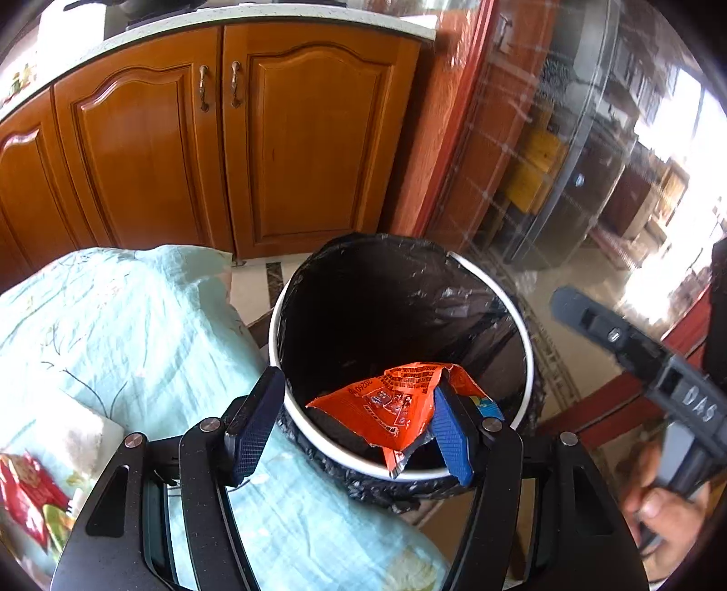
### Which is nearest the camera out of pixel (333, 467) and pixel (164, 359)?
Looks like pixel (333, 467).

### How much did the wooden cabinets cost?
Can't tell from the photo.

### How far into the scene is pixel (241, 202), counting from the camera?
Around 68 cm.

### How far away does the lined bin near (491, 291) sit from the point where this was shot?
Looks like 23 cm.

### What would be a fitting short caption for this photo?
Gripper dropping litter in a kitchen

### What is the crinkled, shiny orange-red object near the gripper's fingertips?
It is a plastic snack wrapper.

